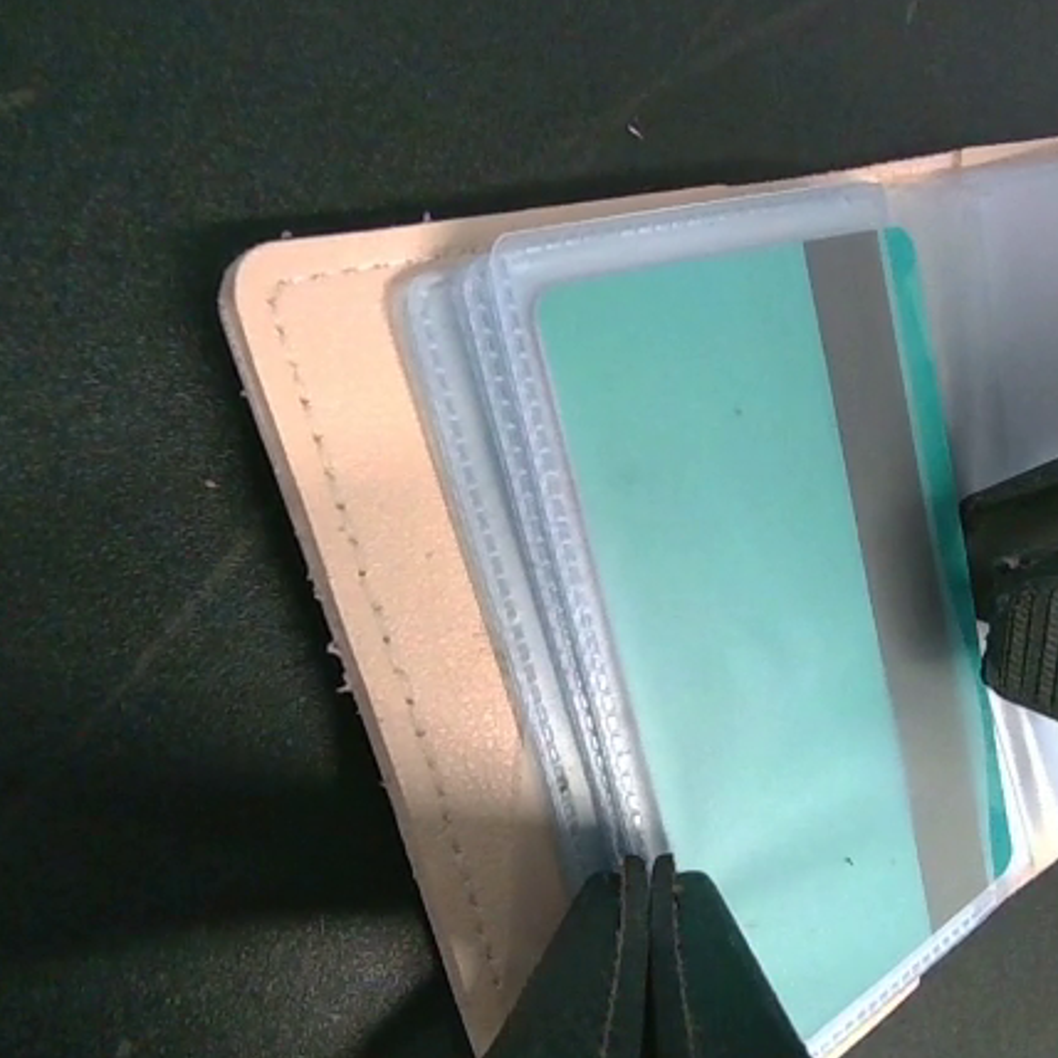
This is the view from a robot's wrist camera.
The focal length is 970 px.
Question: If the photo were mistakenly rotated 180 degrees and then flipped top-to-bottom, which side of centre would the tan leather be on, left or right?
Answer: right

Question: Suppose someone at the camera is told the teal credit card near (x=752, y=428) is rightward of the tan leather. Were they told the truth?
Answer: yes

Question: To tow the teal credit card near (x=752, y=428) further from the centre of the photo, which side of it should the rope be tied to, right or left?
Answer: right

